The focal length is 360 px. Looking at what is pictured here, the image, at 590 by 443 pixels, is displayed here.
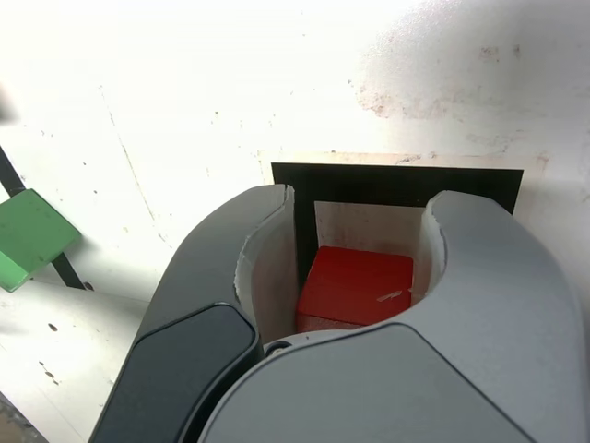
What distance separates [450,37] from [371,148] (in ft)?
0.147

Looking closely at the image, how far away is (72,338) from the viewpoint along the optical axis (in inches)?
12.95

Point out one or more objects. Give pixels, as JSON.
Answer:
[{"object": "red cube", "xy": [355, 288]}]

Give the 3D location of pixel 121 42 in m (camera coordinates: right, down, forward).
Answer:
(-0.071, -0.075, 0.149)

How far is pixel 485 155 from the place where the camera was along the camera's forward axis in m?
0.130

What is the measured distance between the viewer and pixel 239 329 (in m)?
0.069

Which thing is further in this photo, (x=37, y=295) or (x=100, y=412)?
(x=100, y=412)

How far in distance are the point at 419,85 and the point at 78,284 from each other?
0.270m

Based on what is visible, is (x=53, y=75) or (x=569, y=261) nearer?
(x=569, y=261)

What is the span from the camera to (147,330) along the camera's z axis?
0.071 metres

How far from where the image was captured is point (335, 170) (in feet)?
0.497

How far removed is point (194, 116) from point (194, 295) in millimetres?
105

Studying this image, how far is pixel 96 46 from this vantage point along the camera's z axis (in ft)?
0.504

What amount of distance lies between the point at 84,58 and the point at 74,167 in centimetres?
6.6

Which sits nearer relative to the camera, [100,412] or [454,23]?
[454,23]

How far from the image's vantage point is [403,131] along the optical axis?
0.440 feet

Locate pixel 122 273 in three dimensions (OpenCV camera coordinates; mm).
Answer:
(-116, 35, 244)

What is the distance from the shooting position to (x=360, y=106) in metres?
0.134
